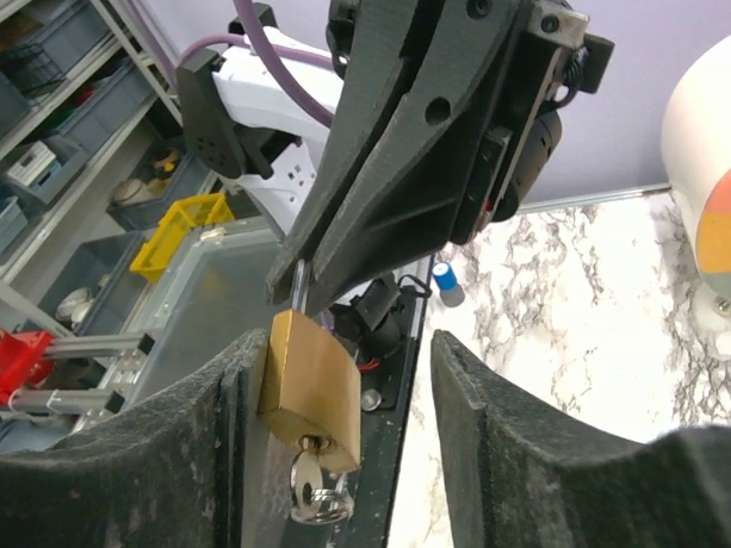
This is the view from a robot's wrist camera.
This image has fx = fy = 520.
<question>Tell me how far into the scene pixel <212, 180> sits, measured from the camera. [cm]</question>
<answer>Around 294.7 centimeters</answer>
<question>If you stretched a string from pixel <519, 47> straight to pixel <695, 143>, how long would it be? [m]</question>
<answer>Around 0.404 meters</answer>
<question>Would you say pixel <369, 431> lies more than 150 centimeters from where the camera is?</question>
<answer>No</answer>
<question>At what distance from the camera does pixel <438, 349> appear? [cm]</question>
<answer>Around 12.1 centimeters</answer>
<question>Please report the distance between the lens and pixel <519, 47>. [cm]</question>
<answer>Around 17.3 centimeters</answer>
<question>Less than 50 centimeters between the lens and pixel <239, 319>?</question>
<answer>No</answer>
